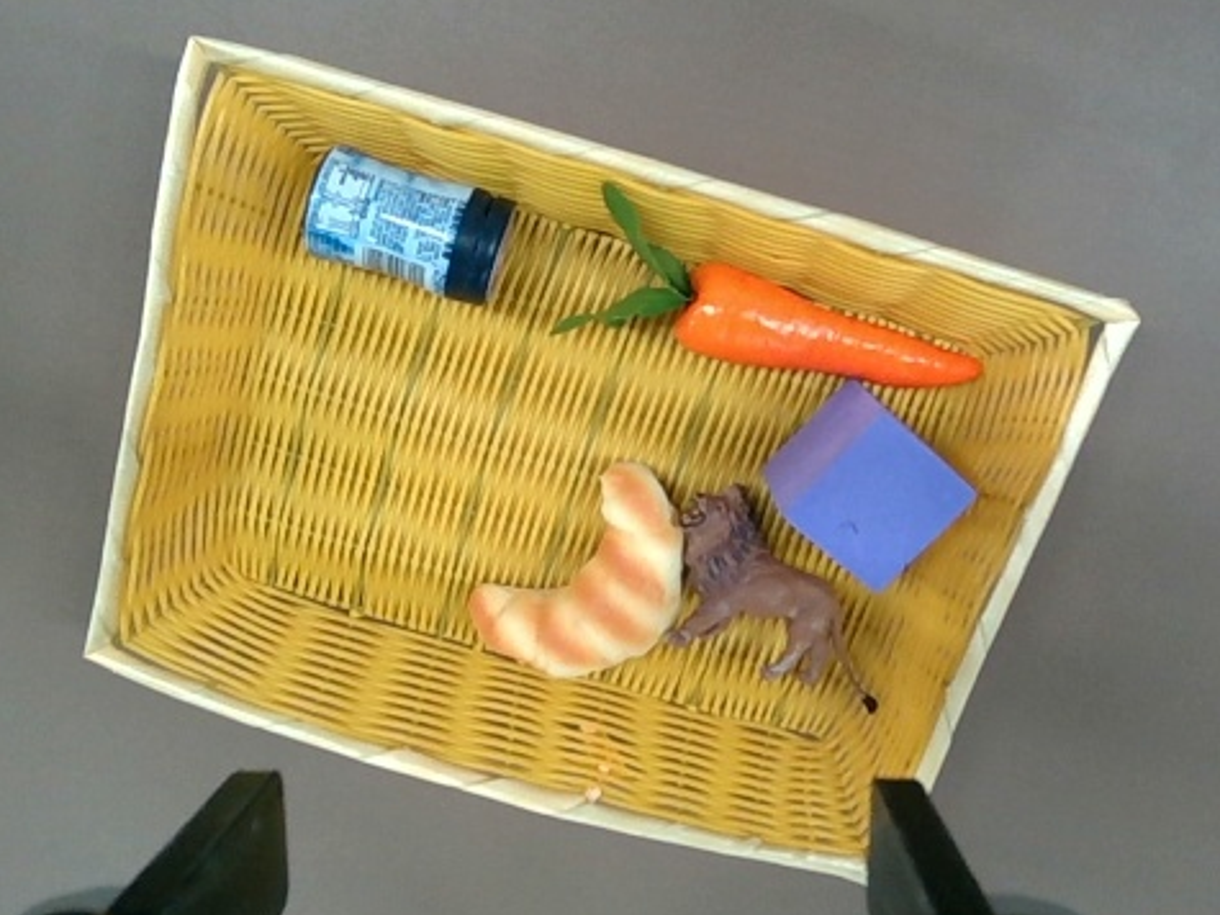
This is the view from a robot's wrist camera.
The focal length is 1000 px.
**If the purple block near 861,487 were laid flat and centered on top of the yellow basket near 353,448, would it overhang the edges?**
no

**If the items were numbered upward starting from the bottom of the picture, which of the brown figurine near 735,574 or the toy carrot near 746,319 gets the smaller number?**
the brown figurine

**Would a computed width ratio of the yellow basket near 353,448 over the purple block near 861,487 above one be a mistake?**
no

**To widen the gap between the blue can near 422,230 and the brown figurine near 735,574 by moving only the blue can near 422,230, should it be shoved left or right in the image?**
left

**If some code reports x(the brown figurine near 735,574) < x(the blue can near 422,230) for this photo, which way across the image, left or right, does its x-axis run?**
left

